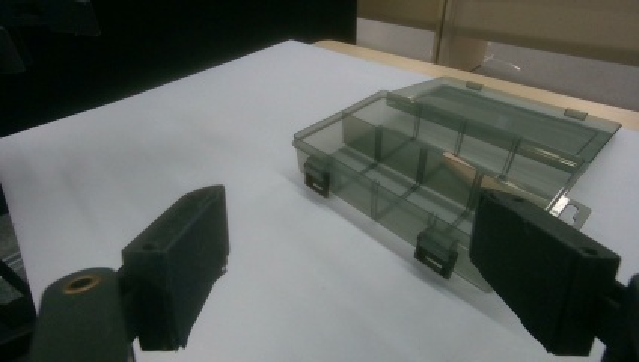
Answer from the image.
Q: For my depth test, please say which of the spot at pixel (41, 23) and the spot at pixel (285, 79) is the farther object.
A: the spot at pixel (285, 79)
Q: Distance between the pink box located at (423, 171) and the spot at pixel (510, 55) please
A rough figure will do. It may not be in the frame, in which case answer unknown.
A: unknown
